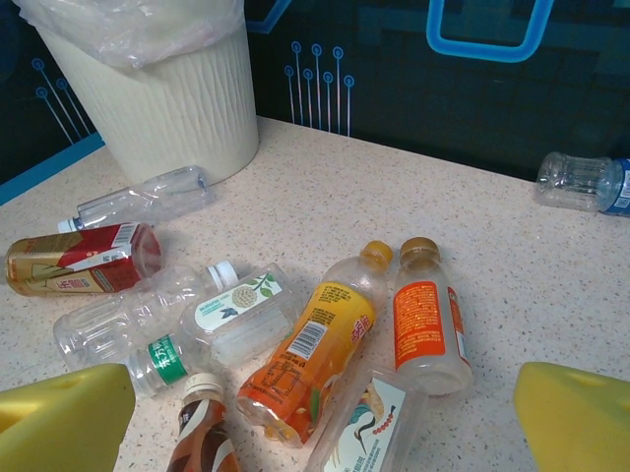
In a copy of this image mirrored top-to-bottom, is the yellow-labelled orange bottle at 315,359 to the left or right of the orange-labelled bottle at 428,320? -> left
If someone who confuses left with right were asked to point at the object on the right here, which would they point at, the orange-labelled bottle at 428,320 or the yellow-labelled orange bottle at 315,359? -> the yellow-labelled orange bottle
Scanning the gripper right-to-left across the camera view, does it line up with the red-labelled amber bottle at 79,261 after or before crossing where it is now? -> after
